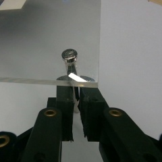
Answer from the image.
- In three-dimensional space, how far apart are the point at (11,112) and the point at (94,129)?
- 8 cm
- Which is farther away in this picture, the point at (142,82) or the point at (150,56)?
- the point at (150,56)
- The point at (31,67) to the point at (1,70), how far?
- 3 cm
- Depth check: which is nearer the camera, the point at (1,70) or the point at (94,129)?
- the point at (94,129)
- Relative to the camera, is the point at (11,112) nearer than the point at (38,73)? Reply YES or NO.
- YES
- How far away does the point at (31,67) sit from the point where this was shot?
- 16 cm
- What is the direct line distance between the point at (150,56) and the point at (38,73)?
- 13 cm
